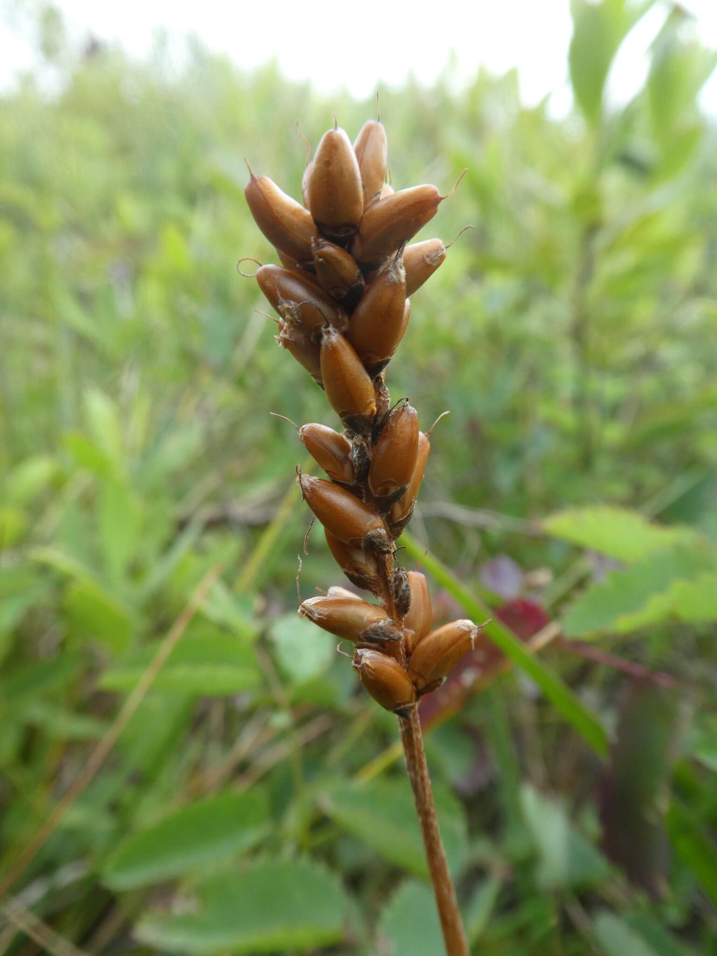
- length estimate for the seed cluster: 4.8 cm
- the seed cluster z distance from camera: 6.6 cm
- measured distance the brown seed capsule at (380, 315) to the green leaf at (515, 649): 5.3 cm
